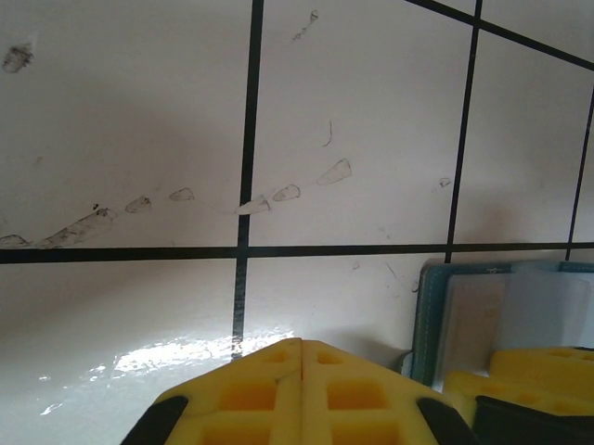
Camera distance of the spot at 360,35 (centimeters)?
13.4
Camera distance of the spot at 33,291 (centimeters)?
10.0
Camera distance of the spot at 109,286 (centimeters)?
10.9
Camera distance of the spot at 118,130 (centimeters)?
10.4
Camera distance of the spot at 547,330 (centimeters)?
21.0
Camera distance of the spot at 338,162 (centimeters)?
13.7
